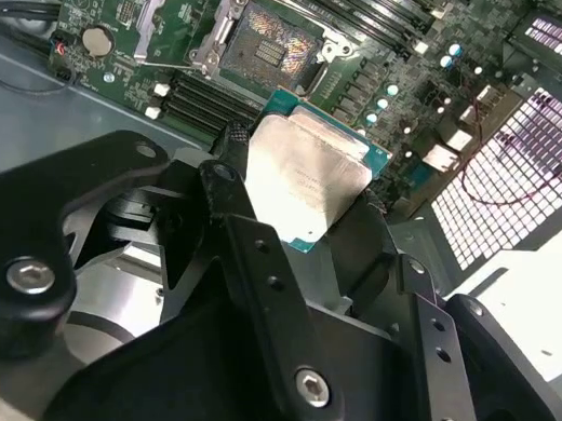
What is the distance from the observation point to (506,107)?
0.995 feet

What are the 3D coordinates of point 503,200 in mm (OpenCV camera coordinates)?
(141, -7, 275)

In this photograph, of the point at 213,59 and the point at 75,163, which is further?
the point at 213,59

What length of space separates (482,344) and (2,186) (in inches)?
4.23

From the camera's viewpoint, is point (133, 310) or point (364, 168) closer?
point (364, 168)

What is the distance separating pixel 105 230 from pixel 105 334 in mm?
309

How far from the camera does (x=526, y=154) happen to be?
0.272 m

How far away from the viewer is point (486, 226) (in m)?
0.279

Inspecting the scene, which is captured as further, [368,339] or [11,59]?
[11,59]

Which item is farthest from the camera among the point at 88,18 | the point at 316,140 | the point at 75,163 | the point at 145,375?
the point at 88,18

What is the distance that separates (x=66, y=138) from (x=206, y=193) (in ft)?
0.709

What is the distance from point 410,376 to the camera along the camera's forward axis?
80mm

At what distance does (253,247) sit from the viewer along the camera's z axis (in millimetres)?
85

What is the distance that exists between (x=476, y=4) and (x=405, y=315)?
0.272m

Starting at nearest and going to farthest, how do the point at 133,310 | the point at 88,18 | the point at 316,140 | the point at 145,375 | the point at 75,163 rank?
the point at 145,375, the point at 75,163, the point at 316,140, the point at 88,18, the point at 133,310

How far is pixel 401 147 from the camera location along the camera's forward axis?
1.159 feet

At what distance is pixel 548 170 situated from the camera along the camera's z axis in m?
0.253

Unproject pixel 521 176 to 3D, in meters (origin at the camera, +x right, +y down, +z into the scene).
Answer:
(0.150, -0.021, 0.269)

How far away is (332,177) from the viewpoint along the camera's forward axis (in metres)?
0.145

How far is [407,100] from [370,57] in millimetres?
47

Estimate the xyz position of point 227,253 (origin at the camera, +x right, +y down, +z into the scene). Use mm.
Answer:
(-11, 8, 85)

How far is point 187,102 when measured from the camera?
0.326 meters

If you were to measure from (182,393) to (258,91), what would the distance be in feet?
0.941
